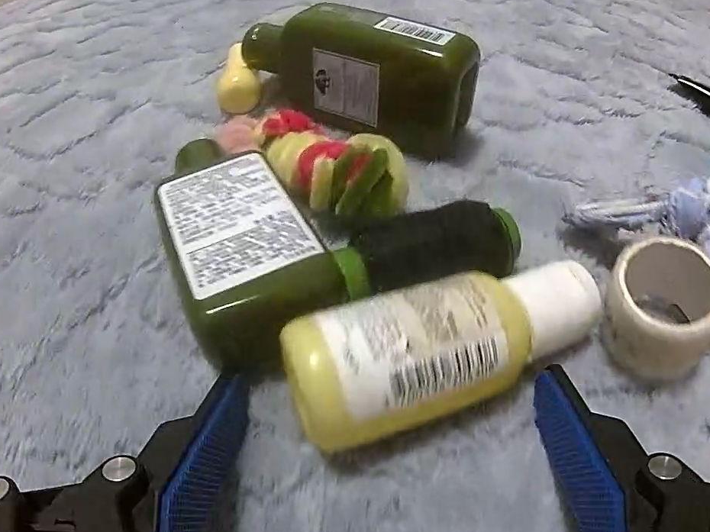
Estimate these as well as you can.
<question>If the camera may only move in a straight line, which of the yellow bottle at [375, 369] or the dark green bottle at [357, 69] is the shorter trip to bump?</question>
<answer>The yellow bottle</answer>
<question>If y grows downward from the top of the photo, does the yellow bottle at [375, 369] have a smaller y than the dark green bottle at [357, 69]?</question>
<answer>No</answer>
